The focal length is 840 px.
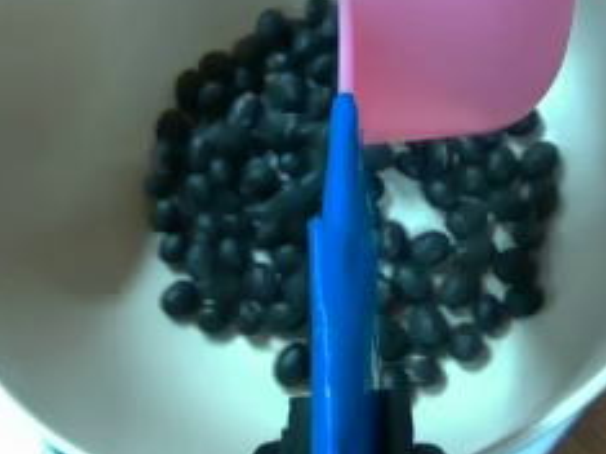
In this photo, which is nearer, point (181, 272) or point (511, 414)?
point (511, 414)

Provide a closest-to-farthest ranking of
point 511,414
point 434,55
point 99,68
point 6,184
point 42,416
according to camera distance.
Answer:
point 434,55
point 42,416
point 511,414
point 6,184
point 99,68

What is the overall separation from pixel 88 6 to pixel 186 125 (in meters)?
0.042

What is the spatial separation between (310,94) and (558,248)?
0.079 metres

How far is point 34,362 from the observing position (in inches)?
6.82

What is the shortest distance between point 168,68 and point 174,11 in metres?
0.016

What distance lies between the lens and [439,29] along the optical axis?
121mm

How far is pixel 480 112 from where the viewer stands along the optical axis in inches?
5.13

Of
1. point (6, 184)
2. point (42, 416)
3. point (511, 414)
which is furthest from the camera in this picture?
point (6, 184)

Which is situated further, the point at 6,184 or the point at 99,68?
the point at 99,68

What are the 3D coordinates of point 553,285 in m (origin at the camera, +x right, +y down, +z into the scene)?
(0.060, 0.014, 0.197)

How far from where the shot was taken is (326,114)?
0.744 ft

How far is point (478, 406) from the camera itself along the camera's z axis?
0.190 m

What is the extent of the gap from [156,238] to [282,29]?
0.229 ft

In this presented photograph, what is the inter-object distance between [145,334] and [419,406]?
0.071m

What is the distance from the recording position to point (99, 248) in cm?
22.2

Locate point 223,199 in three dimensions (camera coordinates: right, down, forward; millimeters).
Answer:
(-21, -8, 226)

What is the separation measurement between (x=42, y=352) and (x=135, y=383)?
24 mm

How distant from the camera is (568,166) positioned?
0.683ft

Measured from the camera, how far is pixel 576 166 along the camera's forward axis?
8.13 inches

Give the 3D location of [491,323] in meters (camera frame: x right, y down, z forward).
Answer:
(0.045, 0.023, 0.199)

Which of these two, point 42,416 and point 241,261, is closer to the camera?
point 42,416

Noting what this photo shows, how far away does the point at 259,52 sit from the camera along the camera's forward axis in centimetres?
24.1
